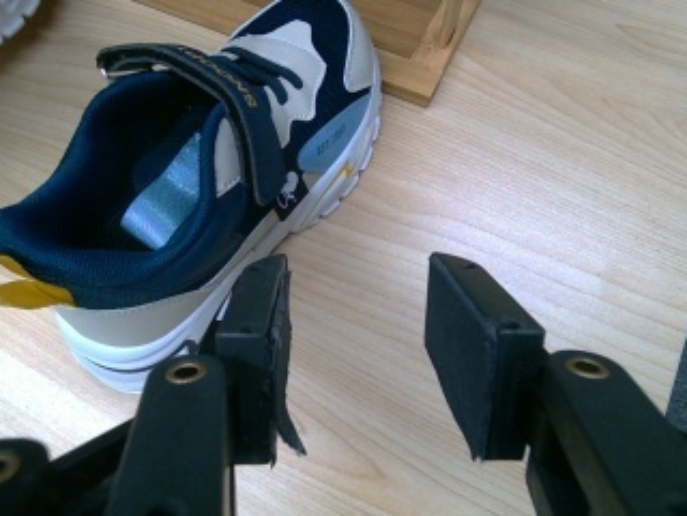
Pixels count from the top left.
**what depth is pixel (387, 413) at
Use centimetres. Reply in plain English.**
In camera coordinates, pixel (387, 413) has a depth of 21.8cm.

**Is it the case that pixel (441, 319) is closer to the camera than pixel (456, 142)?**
Yes.

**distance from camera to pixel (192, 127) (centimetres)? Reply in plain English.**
Relative to the camera, pixel (192, 127) sits at a depth of 20.4cm.

